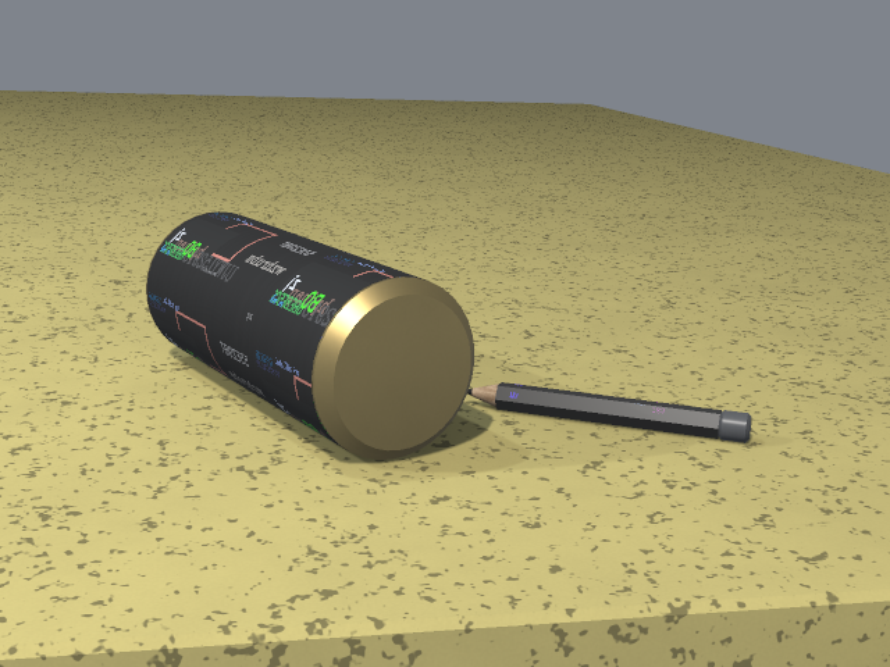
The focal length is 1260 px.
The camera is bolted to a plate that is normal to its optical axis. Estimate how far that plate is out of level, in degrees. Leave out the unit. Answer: 76
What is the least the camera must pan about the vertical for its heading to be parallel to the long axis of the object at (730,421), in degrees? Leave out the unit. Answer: 72
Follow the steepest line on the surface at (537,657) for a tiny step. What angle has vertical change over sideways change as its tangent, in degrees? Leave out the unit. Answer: 90
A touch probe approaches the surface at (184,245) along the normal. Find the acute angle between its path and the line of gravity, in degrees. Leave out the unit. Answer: 46
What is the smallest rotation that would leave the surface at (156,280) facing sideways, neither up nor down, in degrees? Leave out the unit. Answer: 12
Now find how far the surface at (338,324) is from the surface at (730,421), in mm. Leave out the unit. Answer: 127
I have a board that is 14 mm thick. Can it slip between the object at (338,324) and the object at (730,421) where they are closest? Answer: yes
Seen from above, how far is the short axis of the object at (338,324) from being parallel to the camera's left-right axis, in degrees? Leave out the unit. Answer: 34
